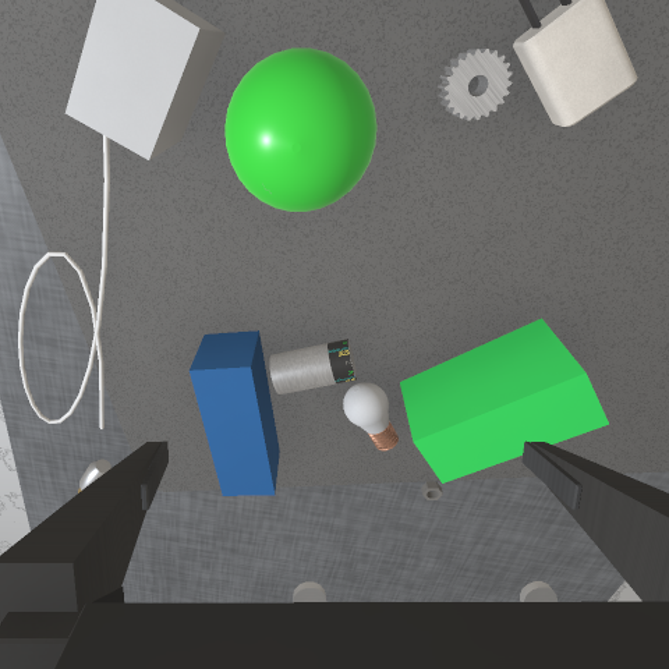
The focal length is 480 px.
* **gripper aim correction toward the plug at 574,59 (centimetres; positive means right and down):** [11, -13]
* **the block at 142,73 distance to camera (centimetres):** 19
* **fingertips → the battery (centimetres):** 15
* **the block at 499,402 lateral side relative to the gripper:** right
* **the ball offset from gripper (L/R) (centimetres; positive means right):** -1
